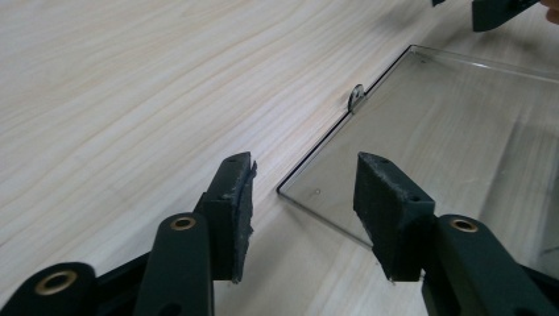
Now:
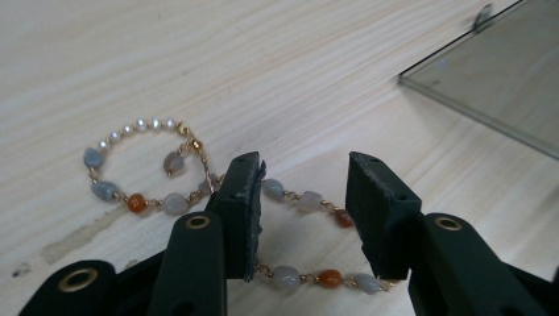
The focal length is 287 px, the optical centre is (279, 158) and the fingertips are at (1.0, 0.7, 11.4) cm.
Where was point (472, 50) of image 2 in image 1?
[351, 136]
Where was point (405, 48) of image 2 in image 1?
[284, 144]
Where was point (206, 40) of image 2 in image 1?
[30, 184]
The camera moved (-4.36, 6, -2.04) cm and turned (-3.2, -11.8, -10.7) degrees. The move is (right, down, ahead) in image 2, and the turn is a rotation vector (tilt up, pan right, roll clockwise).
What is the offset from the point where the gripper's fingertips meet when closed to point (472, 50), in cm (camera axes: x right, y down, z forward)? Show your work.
Same point in image 1: (351, 136)
Lens distortion: small
Without the rotation = (351, 136) rotated by (3.2, 11.8, 10.7) degrees = (423, 138)
Parallax in y = 138 - 50 = 88 px
Pixels from centre = 138 - 158 = -20 px
Depth = (focal length * move down - pixels from centre * move ahead) / parallax = (287 * 6 - (-20) * (-2.04)) / 88 = (1722 - 40.8) / 88 = 1681.2 / 88 = 19.1 cm
Right of the camera: about 13.0 cm
Down from the camera: about -7.3 cm
Offset = (right, down, depth) - fingertips = (13.0, -7.3, 19.1) - (1.0, 0.7, 11.4) = (12.0, -8.0, 7.7) cm
Is that point where the fingertips would close? no
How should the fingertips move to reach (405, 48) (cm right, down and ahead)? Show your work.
Same point in image 1: (284, 144)
Lens distortion: small
Without the rotation = (284, 144) rotated by (3.2, 11.8, 10.7) degrees = (348, 134)
Parallax in y = 134 - 48 = 86 px
Pixels from centre = 134 - 158 = -24 px
Depth = (focal length * move down - pixels from centre * move ahead) / parallax = (287 * 6 - (-24) * (-2.04)) / 86 = (1722 - 48.96) / 86 = 1673.04 / 86 = 19.5 cm
Right of the camera = (x - centre x) * depth / focal length = (405 - 279) * 19.5 / 287 = 8.6 cm
Down from the camera = (y - centre y) * depth / focal length = (48 - 158) * 19.5 / 287 = -7.5 cm
Offset = (right, down, depth) - fingertips = (8.6, -7.5, 19.5) - (1.0, 0.7, 11.4) = (7.6, -8.2, 8.1) cm
Is that point where the fingertips would close? no
